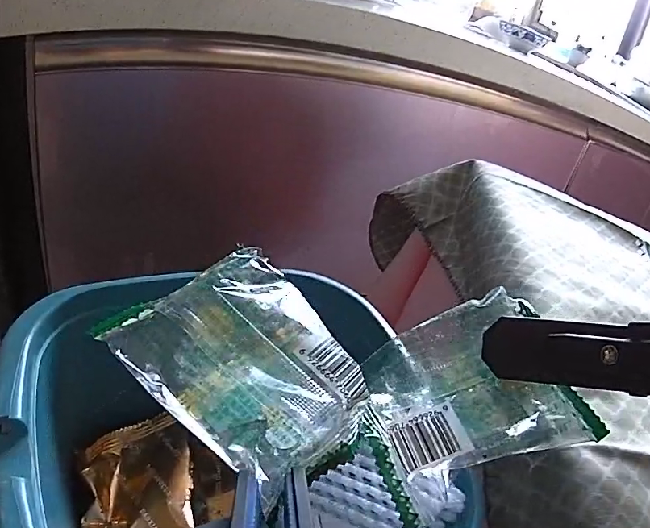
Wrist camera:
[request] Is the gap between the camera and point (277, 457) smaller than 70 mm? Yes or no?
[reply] No
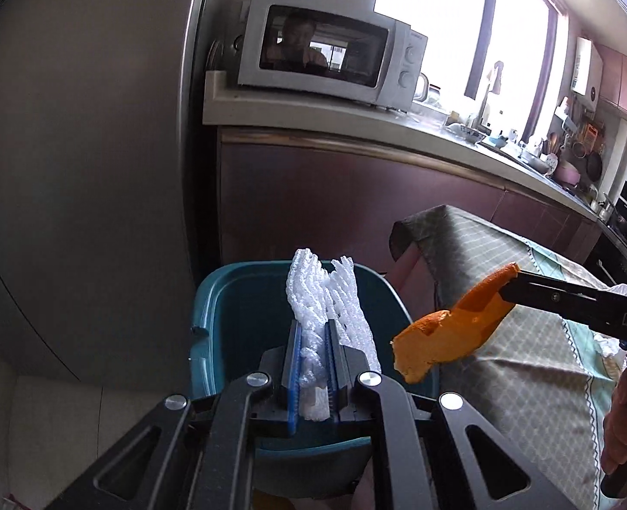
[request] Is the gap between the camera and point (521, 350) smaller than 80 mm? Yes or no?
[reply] No
